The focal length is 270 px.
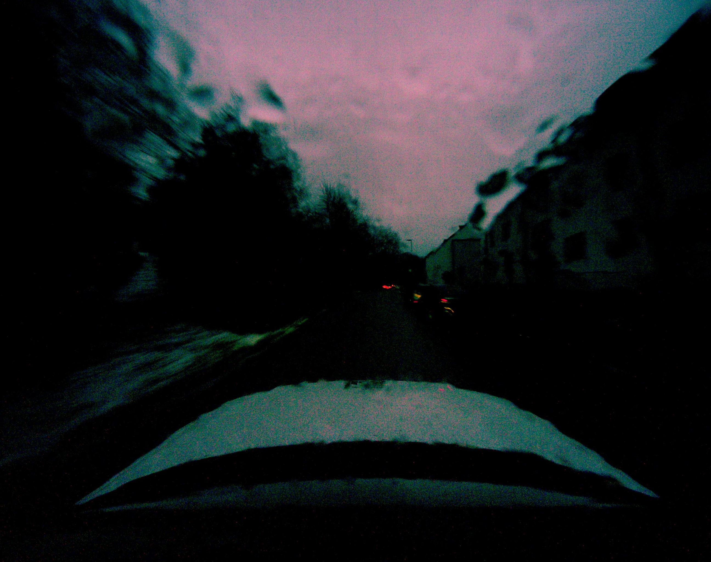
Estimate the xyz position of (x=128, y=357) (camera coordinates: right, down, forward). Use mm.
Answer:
(-4158, 1374, 4766)

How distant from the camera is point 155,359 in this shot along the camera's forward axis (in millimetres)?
4674

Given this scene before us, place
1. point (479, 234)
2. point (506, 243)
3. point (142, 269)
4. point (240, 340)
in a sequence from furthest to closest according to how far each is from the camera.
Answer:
point (479, 234)
point (506, 243)
point (142, 269)
point (240, 340)

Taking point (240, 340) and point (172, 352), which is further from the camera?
point (240, 340)

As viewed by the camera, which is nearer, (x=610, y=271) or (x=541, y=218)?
(x=610, y=271)

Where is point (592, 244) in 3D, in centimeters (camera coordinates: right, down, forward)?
(1178, -172, 1349)

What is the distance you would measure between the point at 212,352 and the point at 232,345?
47 cm

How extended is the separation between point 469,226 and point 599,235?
2791 cm

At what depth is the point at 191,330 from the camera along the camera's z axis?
661cm

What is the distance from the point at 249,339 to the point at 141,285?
361 inches

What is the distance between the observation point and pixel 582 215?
14.1 m

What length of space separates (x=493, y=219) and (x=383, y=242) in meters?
10.4

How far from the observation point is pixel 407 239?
3803cm

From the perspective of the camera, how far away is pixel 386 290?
66798 millimetres

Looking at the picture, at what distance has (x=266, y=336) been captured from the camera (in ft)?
22.9

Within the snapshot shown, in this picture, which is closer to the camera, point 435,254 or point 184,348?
point 184,348

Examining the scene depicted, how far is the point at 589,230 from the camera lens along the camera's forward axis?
13641mm

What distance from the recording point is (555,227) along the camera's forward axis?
16250mm

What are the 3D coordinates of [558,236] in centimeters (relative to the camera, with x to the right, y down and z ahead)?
(1193, -258, 1602)

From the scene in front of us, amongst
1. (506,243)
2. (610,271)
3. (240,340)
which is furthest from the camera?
(506,243)

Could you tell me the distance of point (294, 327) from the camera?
8927 mm

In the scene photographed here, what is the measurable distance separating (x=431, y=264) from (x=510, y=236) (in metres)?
19.2

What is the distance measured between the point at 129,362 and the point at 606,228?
1801 cm
